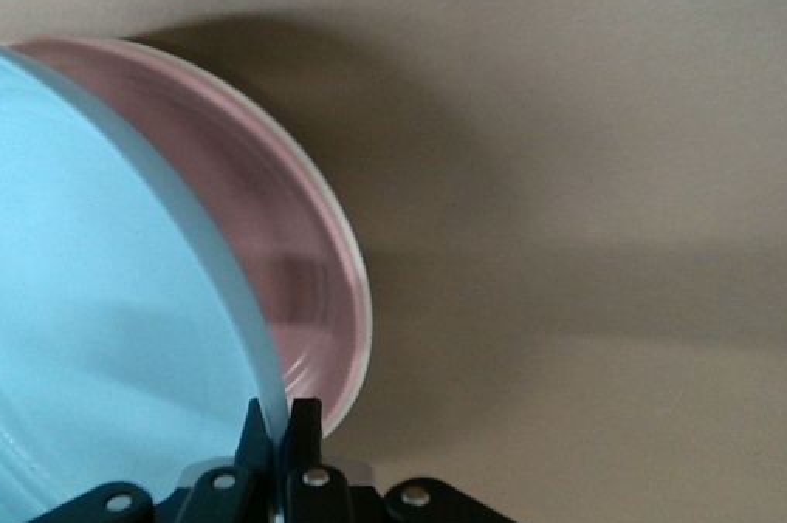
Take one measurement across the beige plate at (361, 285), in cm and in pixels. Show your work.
Physical size ≈ 13.9 cm
Edge pixels: (111, 41), (366, 366)
Size in pixels = √((366 - 111)² + (366 - 41)²) = 413 px
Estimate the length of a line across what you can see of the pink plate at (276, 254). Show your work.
Physical size ≈ 13.9 cm
Edge pixels: (112, 41), (366, 367)
Size in pixels = √((366 - 112)² + (367 - 41)²) = 413 px
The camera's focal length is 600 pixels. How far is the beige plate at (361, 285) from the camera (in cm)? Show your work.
Depth = focal length · physical size / size in pixels = 600 · 13.9 / 413 = 20.2 cm
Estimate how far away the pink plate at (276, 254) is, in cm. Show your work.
Depth = focal length · physical size / size in pixels = 600 · 13.9 / 413 = 20.2 cm
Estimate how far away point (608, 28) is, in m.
0.174
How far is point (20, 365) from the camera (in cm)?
21.1
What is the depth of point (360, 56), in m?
0.199
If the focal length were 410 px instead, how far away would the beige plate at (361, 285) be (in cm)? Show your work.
Depth = focal length · physical size / size in pixels = 410 · 13.9 / 413 = 13.8 cm
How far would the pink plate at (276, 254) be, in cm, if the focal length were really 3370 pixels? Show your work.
Depth = focal length · physical size / size in pixels = 3370 · 13.9 / 413 = 113.4 cm
